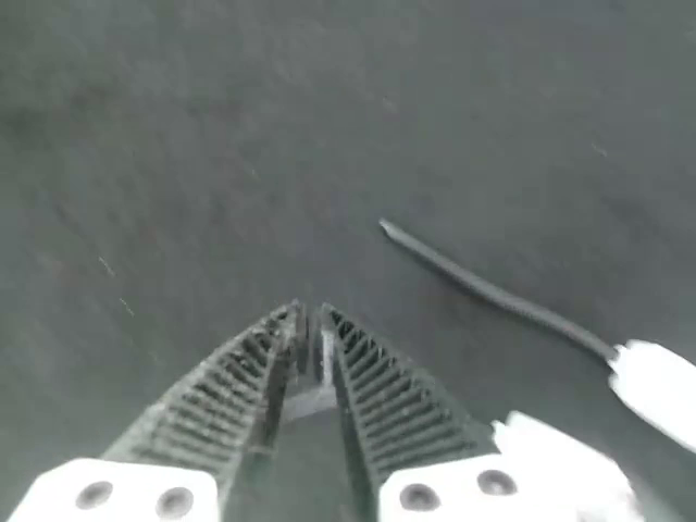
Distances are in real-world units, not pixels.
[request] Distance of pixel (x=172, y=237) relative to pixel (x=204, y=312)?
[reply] 0.034 m
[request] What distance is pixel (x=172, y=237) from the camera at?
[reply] 0.205 m
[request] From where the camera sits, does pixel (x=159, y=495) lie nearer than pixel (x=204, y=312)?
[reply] Yes
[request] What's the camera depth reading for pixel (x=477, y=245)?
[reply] 0.230 m
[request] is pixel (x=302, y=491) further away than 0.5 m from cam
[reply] No
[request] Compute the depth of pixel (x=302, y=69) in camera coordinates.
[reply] 0.219 m
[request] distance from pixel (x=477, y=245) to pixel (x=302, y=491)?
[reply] 0.133 m
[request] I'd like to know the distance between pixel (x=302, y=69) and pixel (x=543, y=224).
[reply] 0.133 m
